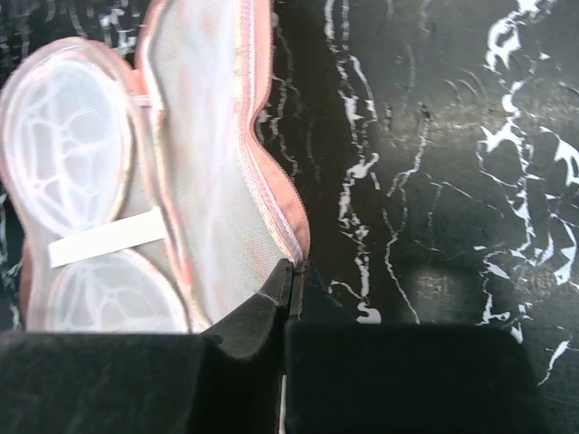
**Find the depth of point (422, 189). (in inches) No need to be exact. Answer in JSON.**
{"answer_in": 9}

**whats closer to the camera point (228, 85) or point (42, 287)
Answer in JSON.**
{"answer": "point (228, 85)"}

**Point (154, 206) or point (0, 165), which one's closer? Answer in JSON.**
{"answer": "point (154, 206)"}

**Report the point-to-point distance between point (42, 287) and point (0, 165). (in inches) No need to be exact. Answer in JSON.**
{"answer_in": 4}

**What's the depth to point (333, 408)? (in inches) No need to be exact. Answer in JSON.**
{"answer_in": 1}

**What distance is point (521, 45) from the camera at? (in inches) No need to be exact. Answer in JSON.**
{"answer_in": 8}

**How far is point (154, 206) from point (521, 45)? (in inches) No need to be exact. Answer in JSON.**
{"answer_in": 10}

